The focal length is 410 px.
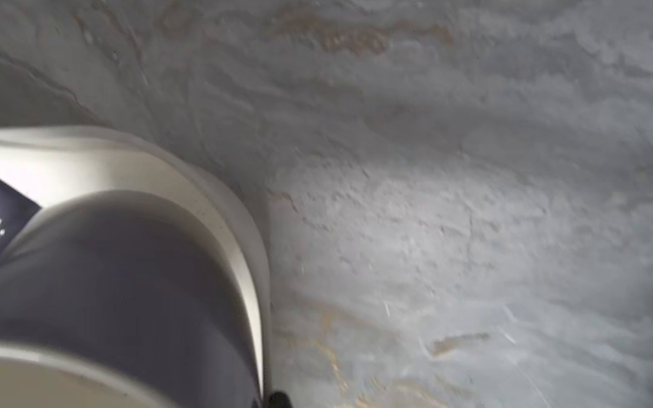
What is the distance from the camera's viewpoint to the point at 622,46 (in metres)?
0.177

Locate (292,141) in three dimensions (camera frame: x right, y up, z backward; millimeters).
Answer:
(-16, 25, -175)

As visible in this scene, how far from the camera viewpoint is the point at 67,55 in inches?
6.72

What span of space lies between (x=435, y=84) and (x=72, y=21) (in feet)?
0.543

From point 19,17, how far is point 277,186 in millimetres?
147

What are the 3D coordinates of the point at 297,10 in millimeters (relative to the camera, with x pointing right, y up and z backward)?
(-14, 78, -173)

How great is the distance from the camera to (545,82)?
0.579 ft

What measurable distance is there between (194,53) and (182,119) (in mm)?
28

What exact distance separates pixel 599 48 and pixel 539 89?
25 mm

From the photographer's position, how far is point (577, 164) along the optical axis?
178mm

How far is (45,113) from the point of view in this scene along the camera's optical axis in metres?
0.172

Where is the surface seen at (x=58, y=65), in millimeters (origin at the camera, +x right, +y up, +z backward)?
(-127, 62, -171)

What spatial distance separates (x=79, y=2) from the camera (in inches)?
6.69

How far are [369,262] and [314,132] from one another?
5.6 cm

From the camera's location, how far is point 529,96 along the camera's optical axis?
177mm

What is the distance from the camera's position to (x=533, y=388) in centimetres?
18.1

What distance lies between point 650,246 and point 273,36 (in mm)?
164

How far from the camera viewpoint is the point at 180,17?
0.562 feet
